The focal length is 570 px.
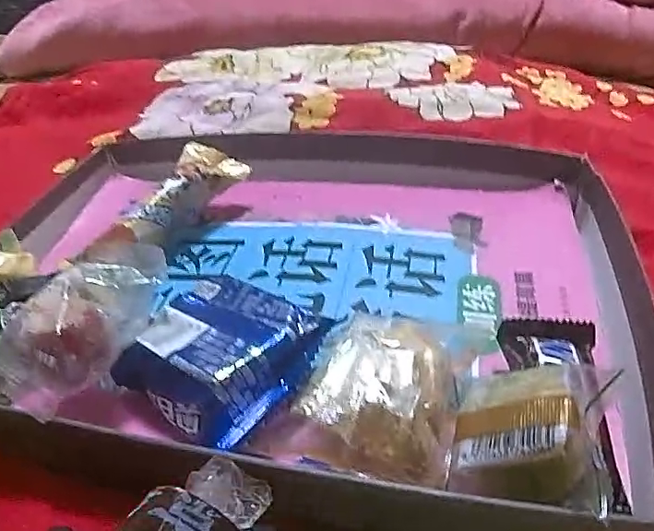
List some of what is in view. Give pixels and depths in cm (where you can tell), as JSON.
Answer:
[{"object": "gold-wrapped bar", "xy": [179, 194], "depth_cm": 28.4}, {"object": "blue packet", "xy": [225, 359], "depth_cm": 17.7}, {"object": "pink quilt", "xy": [584, 1]}]

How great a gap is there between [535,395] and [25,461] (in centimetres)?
17.1

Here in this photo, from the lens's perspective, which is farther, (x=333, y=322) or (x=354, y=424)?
(x=333, y=322)

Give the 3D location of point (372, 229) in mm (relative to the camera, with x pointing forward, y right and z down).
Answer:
(292, 24, -19)

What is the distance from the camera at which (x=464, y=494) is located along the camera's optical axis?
0.452ft

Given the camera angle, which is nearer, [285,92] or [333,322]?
[333,322]

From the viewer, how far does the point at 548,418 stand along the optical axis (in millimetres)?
132

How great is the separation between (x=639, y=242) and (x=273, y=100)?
27.9 cm

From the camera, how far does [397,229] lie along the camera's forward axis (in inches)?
11.47

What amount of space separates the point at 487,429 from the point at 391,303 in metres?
0.10

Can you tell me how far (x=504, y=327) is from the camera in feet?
0.65

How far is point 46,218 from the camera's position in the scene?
0.985 ft

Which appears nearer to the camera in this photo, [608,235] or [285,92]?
[608,235]

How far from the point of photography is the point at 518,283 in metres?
0.25

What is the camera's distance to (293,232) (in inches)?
11.52

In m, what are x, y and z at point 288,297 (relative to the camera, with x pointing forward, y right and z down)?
(0.247, -0.017, 0.014)

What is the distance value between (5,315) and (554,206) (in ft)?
0.90

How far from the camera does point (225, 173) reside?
306 millimetres
